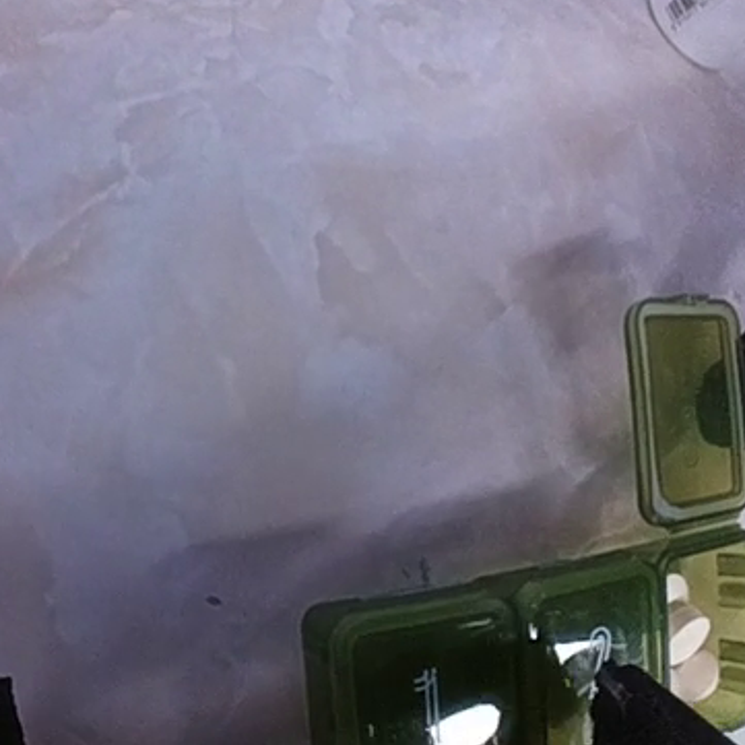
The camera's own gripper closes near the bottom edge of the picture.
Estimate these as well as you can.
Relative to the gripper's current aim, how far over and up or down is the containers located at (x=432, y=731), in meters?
right 0.017, down 0.001

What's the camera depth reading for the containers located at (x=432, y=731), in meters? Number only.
0.092

